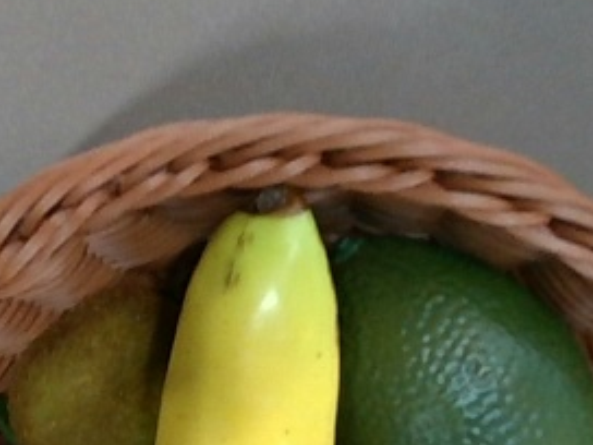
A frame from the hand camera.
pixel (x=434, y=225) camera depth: 190 millimetres
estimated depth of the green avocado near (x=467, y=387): 188 millimetres
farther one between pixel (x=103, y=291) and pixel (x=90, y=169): pixel (x=103, y=291)
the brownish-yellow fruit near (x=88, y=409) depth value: 199 millimetres
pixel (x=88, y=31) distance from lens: 233 millimetres
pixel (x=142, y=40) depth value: 234 millimetres
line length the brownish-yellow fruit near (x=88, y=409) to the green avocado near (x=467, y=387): 88 millimetres
